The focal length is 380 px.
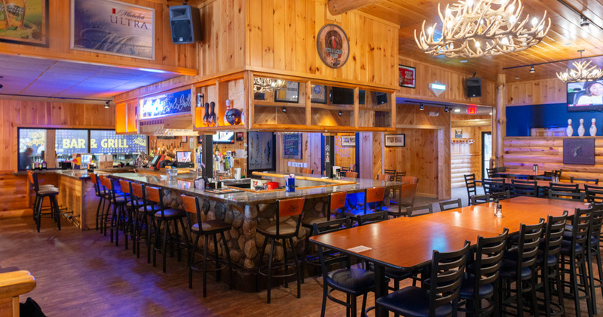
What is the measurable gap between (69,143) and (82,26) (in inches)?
267

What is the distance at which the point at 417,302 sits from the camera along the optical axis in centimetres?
243

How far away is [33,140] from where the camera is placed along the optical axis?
31.1 ft

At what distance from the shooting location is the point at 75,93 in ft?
25.7

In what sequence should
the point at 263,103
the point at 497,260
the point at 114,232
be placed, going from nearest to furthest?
the point at 497,260, the point at 263,103, the point at 114,232

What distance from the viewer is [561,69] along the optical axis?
932 cm

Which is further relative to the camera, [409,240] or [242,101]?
[242,101]

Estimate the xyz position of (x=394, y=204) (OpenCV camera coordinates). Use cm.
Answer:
(137, 68, 566)

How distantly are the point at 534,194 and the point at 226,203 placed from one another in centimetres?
527

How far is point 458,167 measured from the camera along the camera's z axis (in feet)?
47.7

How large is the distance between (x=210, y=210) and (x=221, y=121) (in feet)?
4.01

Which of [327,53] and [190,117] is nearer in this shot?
[327,53]

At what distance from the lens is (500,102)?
33.1 feet

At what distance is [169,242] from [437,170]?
8400 millimetres

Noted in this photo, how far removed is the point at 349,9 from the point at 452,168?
424 inches

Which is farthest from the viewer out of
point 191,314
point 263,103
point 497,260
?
point 263,103

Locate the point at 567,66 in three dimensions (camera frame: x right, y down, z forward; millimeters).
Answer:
(6144, -2129, 8867)

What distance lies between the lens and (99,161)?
902 cm

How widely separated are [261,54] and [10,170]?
25.5ft

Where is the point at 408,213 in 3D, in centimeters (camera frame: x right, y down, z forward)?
(107, 55, 383)

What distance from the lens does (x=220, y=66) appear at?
503cm

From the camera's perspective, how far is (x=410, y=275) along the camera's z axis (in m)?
3.18

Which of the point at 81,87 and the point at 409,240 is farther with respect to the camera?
the point at 81,87
